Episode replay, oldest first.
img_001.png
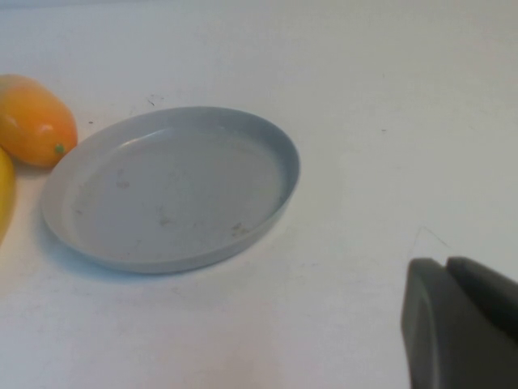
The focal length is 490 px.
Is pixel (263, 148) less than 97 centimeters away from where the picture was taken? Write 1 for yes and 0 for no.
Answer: 1
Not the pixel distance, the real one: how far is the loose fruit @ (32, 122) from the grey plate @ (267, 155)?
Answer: The distance is about 19 centimeters.
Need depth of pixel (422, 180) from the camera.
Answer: About 38 centimeters from the camera.
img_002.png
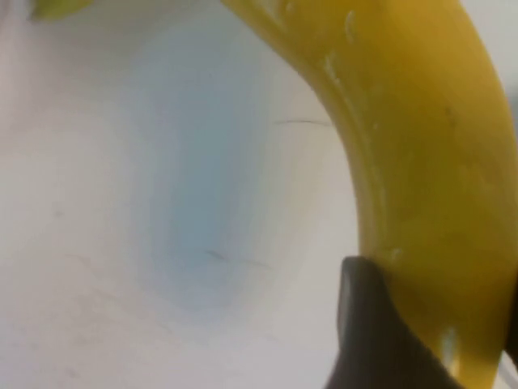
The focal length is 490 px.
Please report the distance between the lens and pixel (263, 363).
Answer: Roughly 24 centimeters from the viewpoint.
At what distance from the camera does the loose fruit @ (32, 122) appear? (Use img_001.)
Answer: 40 centimeters, roughly.
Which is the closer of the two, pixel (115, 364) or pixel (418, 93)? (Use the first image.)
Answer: Looks like pixel (115, 364).
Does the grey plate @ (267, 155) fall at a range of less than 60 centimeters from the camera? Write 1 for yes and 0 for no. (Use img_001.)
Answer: 1
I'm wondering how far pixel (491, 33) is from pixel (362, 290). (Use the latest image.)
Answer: approx 17 centimeters
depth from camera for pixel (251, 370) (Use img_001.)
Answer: About 27 centimeters from the camera.
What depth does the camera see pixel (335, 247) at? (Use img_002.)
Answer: The depth is 23 centimeters.
